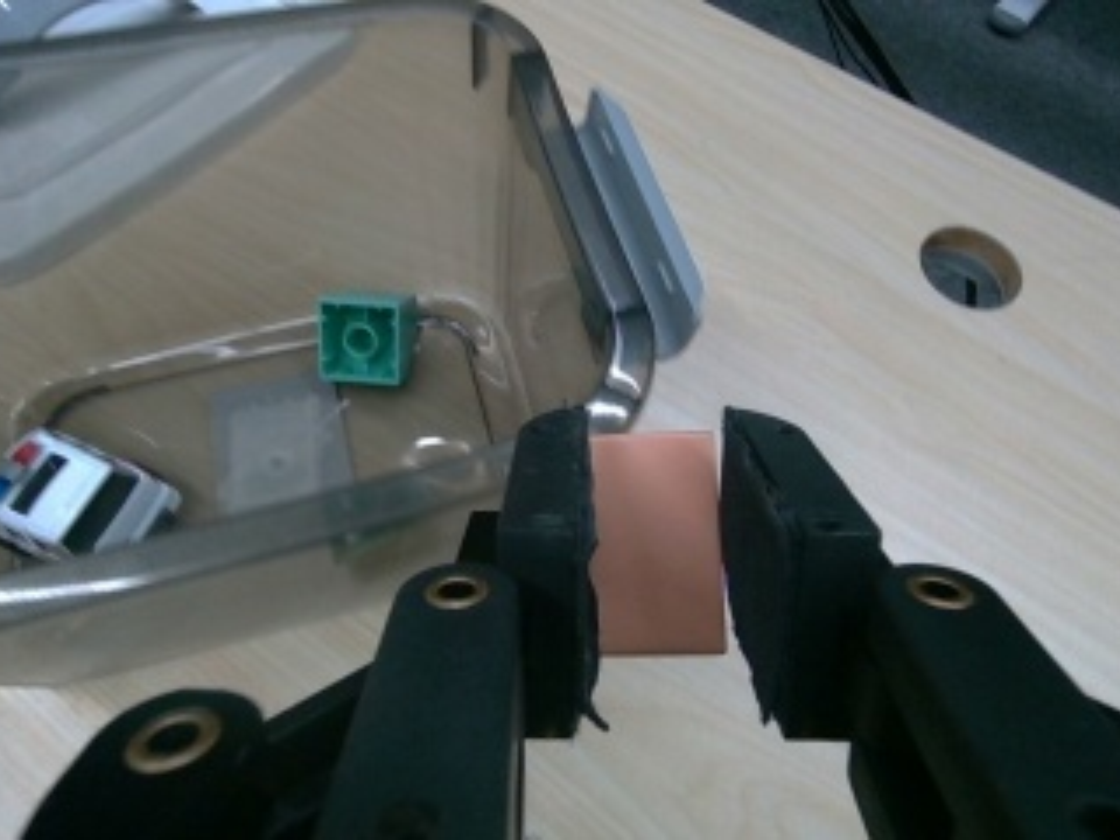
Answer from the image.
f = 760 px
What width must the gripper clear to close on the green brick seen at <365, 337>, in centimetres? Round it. around 4 centimetres
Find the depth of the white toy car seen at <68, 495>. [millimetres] around 242 millimetres
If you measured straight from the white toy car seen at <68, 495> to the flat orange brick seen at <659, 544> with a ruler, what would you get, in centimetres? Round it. around 22 centimetres
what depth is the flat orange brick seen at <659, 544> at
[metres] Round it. around 0.10 metres
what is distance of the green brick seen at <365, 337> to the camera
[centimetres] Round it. around 30 centimetres
